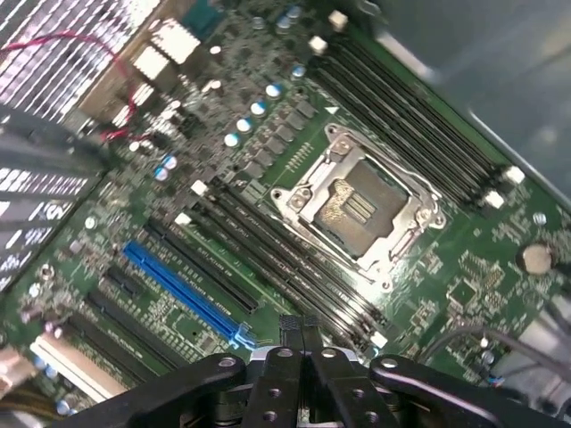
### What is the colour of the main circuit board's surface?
Green.

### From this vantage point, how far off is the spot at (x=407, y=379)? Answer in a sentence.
It's roughly 9.3 centimeters from the lens.

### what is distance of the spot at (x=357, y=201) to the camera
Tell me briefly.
23.1 centimeters or so.

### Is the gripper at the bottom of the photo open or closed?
It appears closed.

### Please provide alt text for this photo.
A black gripper is positioned over a computer's circuit board inside a metal case.

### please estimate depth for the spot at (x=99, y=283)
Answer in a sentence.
It's roughly 23.2 centimeters from the lens.

